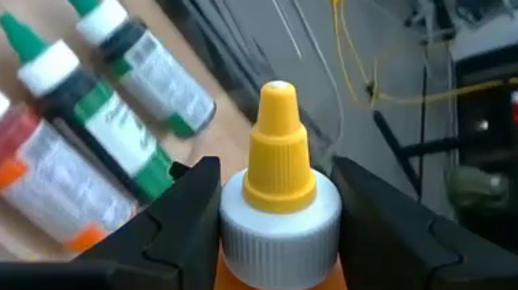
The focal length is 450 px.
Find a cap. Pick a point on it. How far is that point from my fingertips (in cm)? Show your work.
Where the fingertips would meet: pixel (272, 176), depth: about 11.0 cm
Cap: pixel (278, 166), depth: about 8.5 cm
Ahead = object depth - fingertip depth = 8.5 - 11.0 = -2.5 cm
Right of the fingertips: about -0.1 cm
Down from the fingertips: about -0.6 cm
Total distance = sqrt(ahead^2 + right^2 + down^2) = sqrt((-2.5)^2 + (-0.1)^2 + (-0.6)^2) = 2.6 cm
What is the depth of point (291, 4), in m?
2.428
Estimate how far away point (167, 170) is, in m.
0.249
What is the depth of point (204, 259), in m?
0.078
